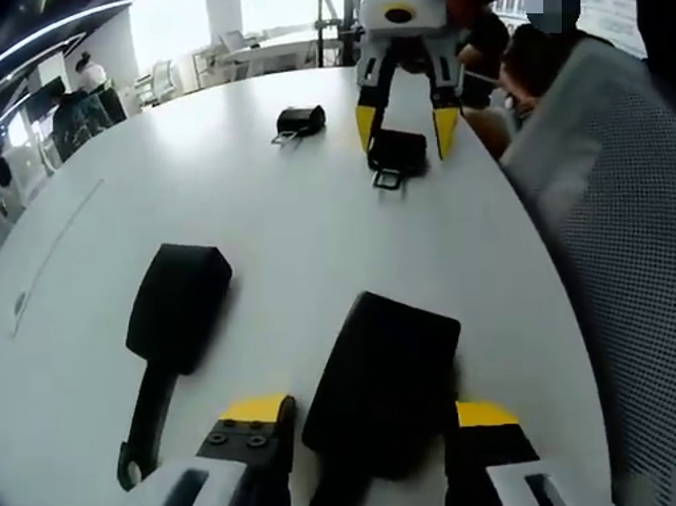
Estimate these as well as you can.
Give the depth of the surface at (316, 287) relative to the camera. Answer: 16.5 centimeters
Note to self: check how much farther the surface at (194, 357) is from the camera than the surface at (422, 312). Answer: 2.1 centimeters
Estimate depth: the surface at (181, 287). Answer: 13.9 centimeters
